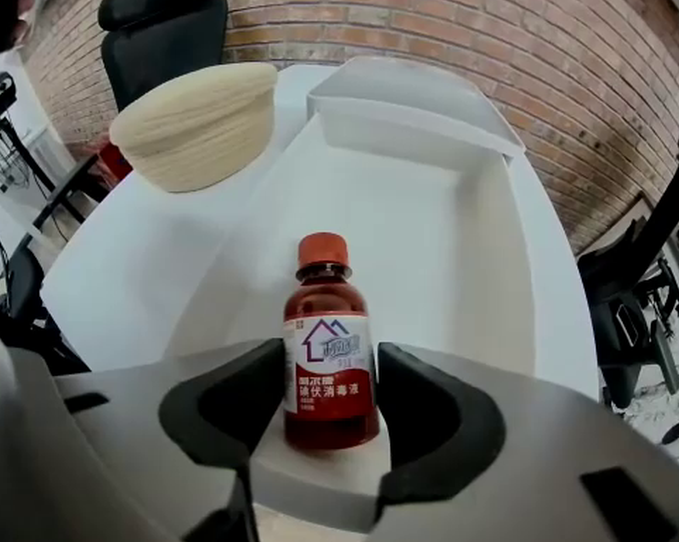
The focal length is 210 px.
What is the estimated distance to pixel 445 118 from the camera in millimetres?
140

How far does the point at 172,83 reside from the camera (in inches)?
6.68

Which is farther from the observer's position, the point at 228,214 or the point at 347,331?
the point at 228,214

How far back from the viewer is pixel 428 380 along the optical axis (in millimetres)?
66

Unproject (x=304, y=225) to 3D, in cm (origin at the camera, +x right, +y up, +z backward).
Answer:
(-2.8, 3.6, -16.7)

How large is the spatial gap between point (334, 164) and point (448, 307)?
164 mm

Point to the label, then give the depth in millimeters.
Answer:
(326, 347), 91 millimeters

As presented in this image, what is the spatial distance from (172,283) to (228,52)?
0.840 m

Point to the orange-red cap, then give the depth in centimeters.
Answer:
(323, 251), 10.7 centimeters

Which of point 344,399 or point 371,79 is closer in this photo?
point 344,399

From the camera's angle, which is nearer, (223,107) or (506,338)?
(506,338)

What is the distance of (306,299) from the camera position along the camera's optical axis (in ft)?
0.327

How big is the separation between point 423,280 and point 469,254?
4.4cm

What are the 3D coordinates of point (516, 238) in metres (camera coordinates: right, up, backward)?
(0.108, 0.017, -0.109)

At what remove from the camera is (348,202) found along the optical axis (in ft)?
0.588

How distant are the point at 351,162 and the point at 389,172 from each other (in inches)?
1.55

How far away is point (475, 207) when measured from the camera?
16.2 cm

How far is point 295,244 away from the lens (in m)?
0.159

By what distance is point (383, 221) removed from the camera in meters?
0.173
